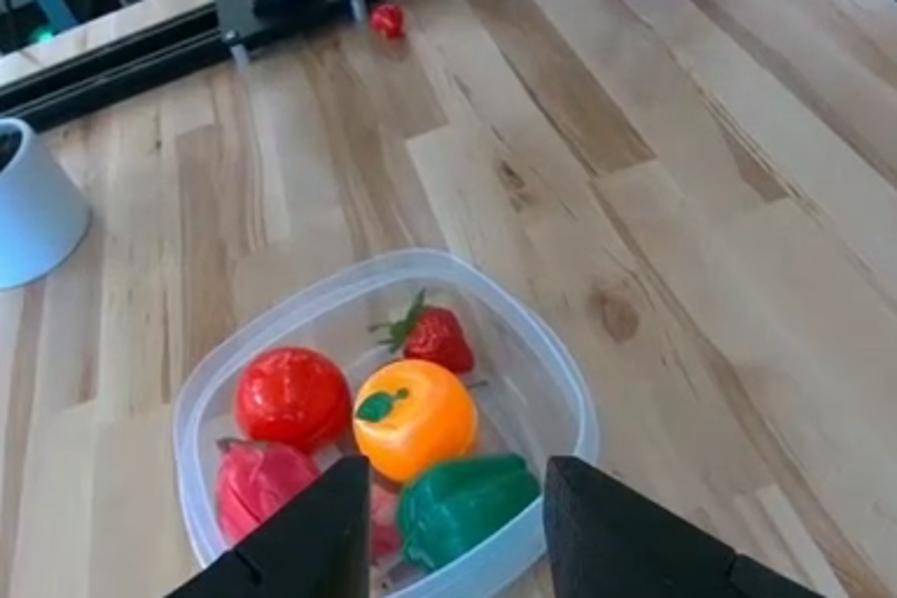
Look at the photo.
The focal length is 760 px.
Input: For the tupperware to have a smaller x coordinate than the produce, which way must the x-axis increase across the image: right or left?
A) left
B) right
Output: A
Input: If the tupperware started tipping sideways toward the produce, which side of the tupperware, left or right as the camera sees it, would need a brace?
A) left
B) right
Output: A
